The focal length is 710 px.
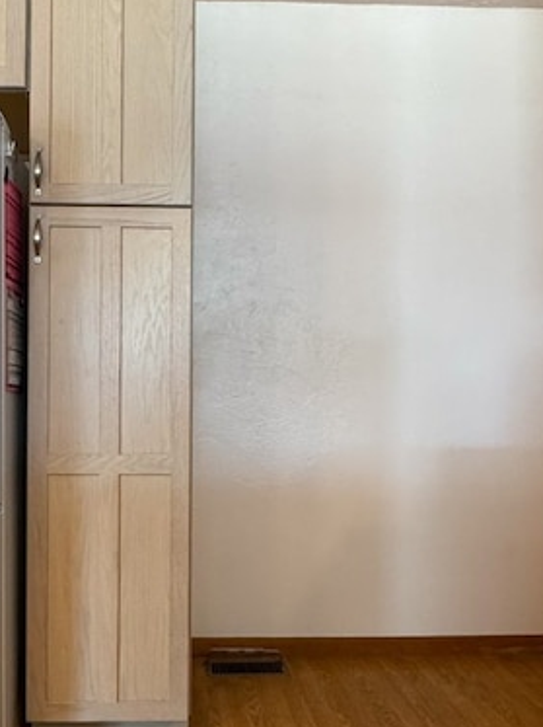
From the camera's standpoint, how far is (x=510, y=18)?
275 cm

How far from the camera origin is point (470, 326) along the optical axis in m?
2.70

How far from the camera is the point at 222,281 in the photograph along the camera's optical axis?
255cm

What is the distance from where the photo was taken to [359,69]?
266 cm

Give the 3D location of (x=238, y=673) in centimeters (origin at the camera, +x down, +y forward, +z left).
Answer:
(104, 235, 12)

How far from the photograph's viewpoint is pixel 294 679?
7.65ft

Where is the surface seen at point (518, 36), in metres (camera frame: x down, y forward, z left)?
(-1.18, 2.76, -0.87)

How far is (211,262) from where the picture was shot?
8.36 ft

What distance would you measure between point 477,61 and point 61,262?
178 centimetres

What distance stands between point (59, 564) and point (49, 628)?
0.17 metres

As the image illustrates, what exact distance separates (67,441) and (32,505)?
0.63 ft

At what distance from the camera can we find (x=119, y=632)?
1.82 metres

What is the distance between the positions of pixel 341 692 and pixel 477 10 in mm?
2418

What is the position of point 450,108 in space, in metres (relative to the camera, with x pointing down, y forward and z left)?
(-0.92, 2.71, -0.63)

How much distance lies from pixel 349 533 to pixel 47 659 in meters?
1.18

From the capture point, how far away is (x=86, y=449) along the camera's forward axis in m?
1.82

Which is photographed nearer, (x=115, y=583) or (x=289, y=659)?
(x=115, y=583)

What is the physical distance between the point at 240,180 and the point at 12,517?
144 centimetres

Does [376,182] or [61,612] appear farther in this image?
[376,182]

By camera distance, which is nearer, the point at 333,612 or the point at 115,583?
the point at 115,583

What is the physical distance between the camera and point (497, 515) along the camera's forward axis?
267 centimetres
